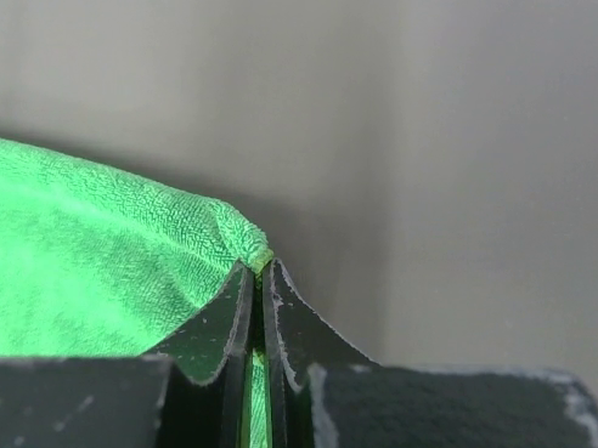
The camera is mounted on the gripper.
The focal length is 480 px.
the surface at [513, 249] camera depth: 15.0cm
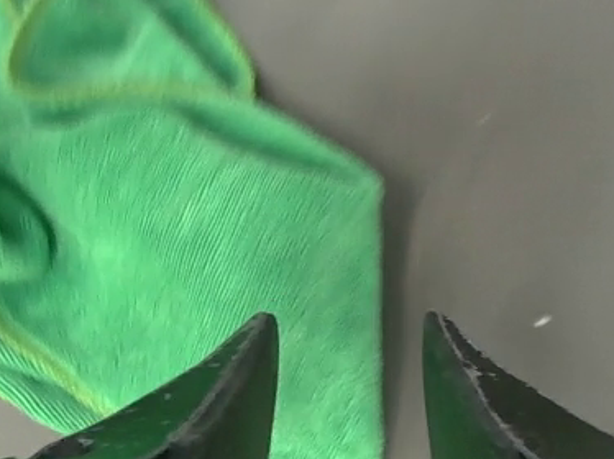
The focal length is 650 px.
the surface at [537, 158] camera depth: 19.2cm
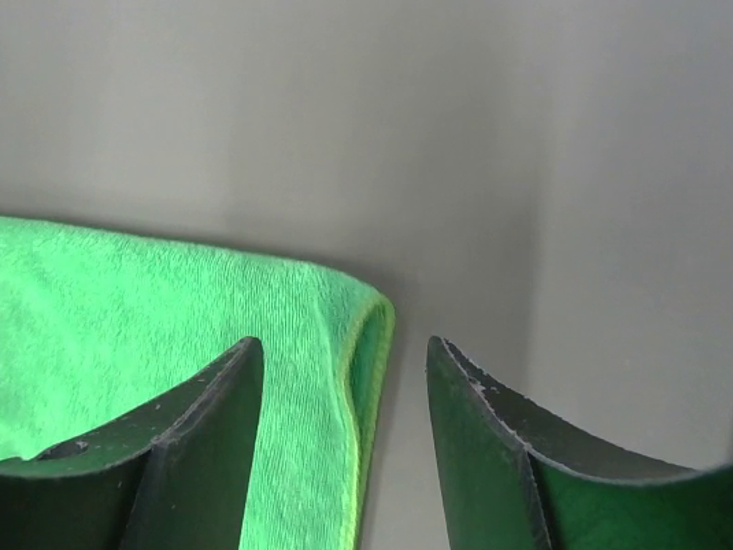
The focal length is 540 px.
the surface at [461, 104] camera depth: 16.9cm
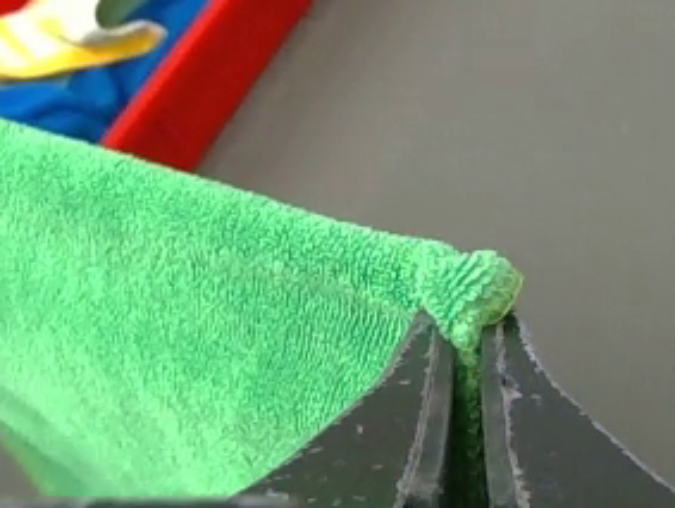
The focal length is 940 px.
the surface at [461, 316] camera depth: 13.5cm
